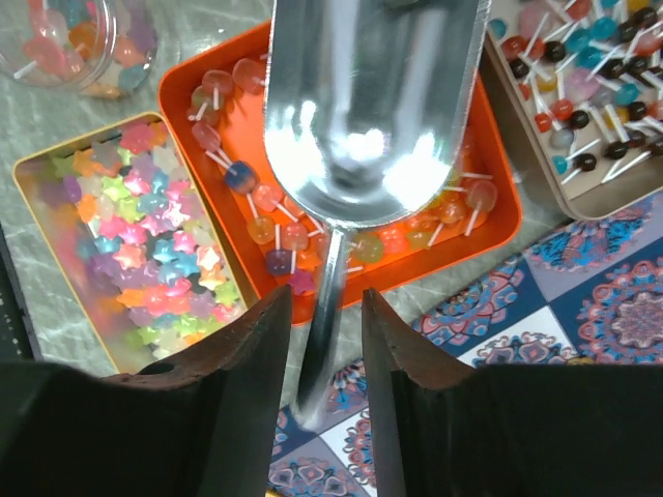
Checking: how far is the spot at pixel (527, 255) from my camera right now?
around 31.4 centimeters
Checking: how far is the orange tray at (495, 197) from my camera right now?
around 28.9 centimeters
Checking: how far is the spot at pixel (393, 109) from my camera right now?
around 12.6 centimeters
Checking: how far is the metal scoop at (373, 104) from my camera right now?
around 12.7 centimeters
